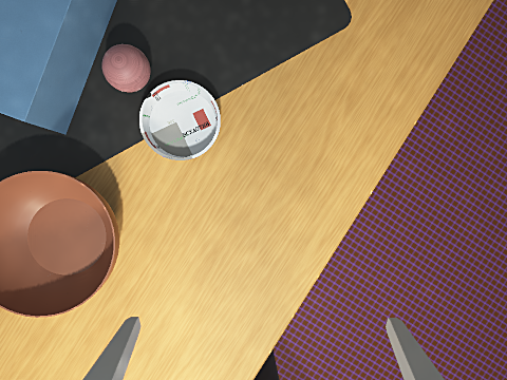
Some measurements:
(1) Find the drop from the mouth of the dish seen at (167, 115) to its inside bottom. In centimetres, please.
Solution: 1.5
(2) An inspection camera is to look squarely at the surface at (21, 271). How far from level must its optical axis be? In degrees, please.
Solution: 43
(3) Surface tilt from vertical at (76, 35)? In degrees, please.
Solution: 0
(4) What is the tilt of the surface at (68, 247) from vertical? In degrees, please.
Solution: 90
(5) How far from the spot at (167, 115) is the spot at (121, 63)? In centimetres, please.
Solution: 5.8
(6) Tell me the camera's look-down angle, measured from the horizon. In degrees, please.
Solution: 88
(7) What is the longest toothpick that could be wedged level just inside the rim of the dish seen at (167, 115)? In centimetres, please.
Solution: 6.7
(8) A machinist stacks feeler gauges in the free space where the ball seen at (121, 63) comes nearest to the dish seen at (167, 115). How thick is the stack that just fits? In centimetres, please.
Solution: 0.8
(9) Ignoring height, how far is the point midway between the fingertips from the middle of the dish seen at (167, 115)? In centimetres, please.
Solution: 11.7
